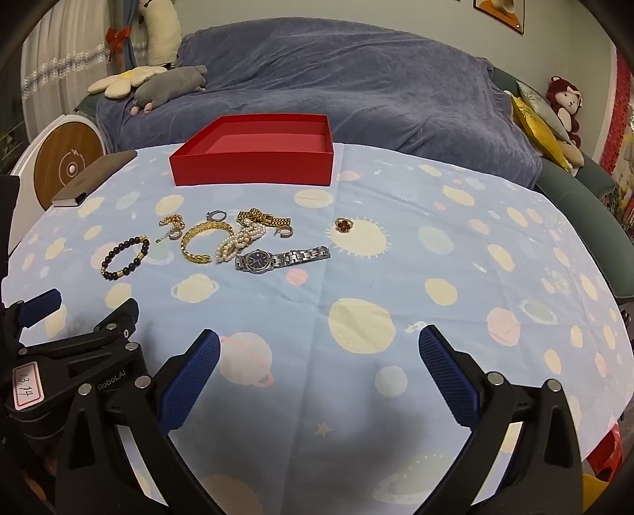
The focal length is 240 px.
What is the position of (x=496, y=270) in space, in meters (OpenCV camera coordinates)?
(0.215, 0.016, 0.236)

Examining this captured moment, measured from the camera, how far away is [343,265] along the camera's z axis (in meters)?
0.229

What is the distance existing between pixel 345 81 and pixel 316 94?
0.280 meters

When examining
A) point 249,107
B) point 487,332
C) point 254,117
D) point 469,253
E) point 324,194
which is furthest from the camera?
point 249,107

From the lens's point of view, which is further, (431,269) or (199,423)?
(431,269)

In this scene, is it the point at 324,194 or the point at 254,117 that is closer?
the point at 324,194

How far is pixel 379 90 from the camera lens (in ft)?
3.211

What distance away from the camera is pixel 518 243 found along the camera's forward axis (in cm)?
28.0

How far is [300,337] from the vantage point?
175 mm

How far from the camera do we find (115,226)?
0.827 feet

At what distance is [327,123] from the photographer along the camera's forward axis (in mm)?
431

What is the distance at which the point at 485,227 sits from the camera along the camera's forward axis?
11.69 inches

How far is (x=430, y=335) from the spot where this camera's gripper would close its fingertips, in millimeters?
59

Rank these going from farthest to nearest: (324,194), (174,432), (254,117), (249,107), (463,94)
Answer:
(463,94), (249,107), (254,117), (324,194), (174,432)

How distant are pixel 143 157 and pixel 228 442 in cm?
57.7

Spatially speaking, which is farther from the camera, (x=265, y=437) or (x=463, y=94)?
(x=463, y=94)

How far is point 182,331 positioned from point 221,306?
39mm

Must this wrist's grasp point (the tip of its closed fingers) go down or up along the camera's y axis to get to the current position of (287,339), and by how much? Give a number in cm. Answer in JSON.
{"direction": "down", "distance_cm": 2.5}

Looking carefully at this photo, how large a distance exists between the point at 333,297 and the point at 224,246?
0.111m

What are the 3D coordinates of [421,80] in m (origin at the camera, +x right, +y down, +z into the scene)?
(0.566, -0.963, 0.979)

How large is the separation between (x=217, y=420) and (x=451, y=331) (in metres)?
0.195

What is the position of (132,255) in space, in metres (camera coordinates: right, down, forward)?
(-0.210, -0.002, 0.219)

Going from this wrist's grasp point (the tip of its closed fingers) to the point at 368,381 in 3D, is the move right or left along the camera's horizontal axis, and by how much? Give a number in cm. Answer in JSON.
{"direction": "right", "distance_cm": 3.4}

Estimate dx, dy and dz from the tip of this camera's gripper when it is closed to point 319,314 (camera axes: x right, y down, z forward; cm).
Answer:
(0.1, 0.9, 6.1)

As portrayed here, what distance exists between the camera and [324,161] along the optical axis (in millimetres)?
305

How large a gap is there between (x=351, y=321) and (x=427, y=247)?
0.135 m

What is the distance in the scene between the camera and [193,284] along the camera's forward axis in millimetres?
201
